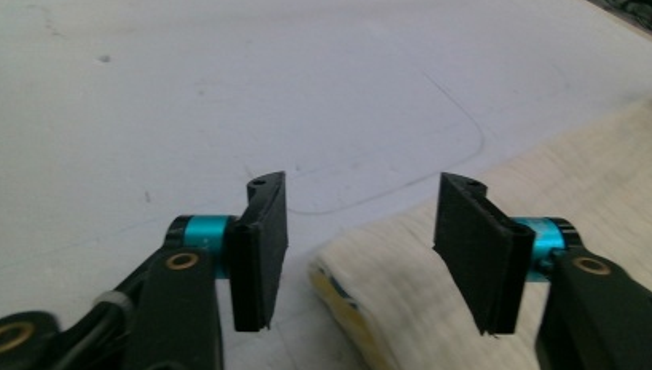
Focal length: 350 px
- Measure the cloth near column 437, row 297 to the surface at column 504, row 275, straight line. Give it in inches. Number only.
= 1.7
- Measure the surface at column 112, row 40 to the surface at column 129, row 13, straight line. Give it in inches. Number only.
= 1.4
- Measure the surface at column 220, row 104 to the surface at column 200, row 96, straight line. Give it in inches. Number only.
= 0.5
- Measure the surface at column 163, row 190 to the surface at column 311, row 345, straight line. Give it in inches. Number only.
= 3.4
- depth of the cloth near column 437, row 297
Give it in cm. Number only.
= 10.9
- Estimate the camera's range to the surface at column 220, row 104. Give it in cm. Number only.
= 18.6
